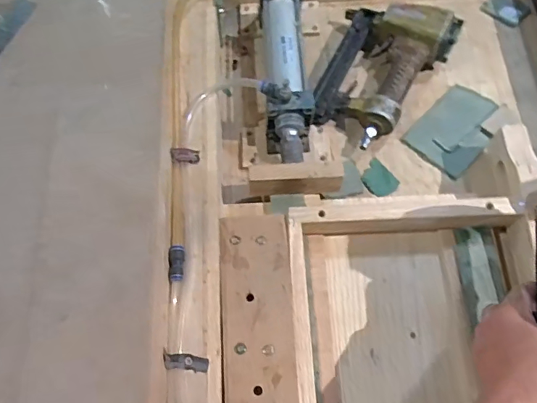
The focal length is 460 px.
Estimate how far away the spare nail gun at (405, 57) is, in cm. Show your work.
Endpoints: (433, 6), (363, 149)
Real size ≈ 22.3 cm
Size in the image = √((433 − 363)² + (149 − 6)²) = 159 px
Depth = focal length × real size / size in the image = 460 × 22.3 / 159 = 64.5 cm
